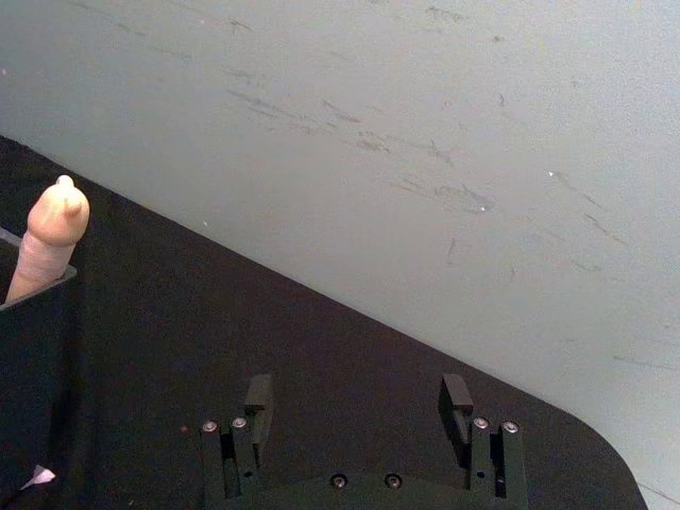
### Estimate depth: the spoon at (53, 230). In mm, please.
140 millimeters

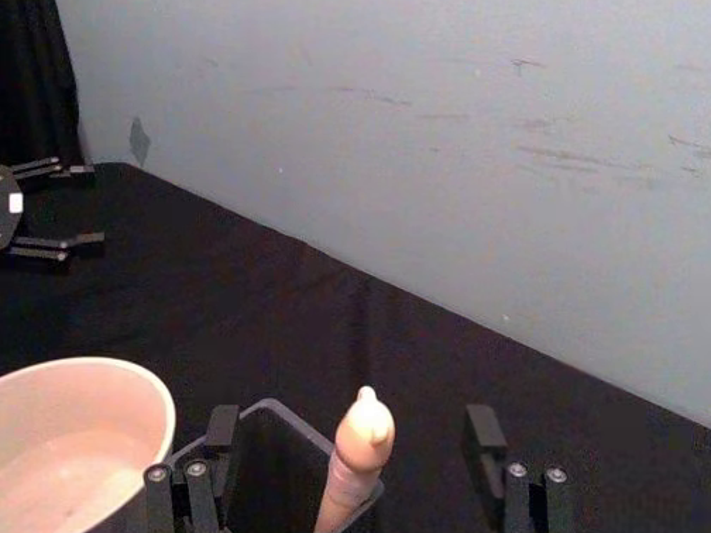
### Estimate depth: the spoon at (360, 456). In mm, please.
165 millimeters

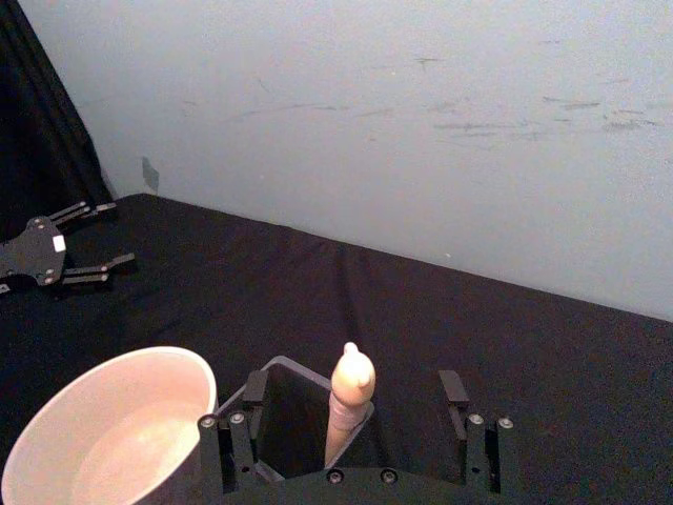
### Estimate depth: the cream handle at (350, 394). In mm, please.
163 millimeters

